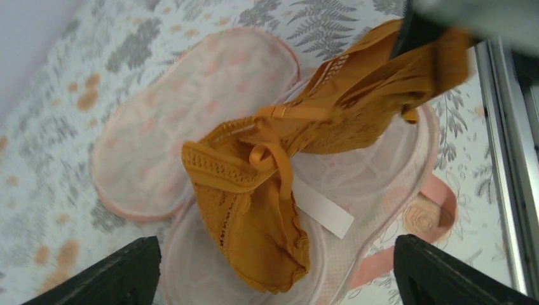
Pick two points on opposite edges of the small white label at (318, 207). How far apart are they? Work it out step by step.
True size ≈ 2.3 cm
Opposite edges: (311, 217), (326, 197)
Size in the image = √((326 − 311)² + (217 − 197)²) = 25 px
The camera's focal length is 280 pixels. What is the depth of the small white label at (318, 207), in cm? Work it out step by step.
Depth = focal length × true size ÷ size in the image = 280 × 2.3 ÷ 25 = 25.8 cm
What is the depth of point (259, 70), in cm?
37.8
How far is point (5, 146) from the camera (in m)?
0.43
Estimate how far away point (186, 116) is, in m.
0.37
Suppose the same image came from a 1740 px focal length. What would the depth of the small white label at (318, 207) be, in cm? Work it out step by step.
Depth = focal length × true size ÷ size in the image = 1740 × 2.3 ÷ 25 = 160.1 cm
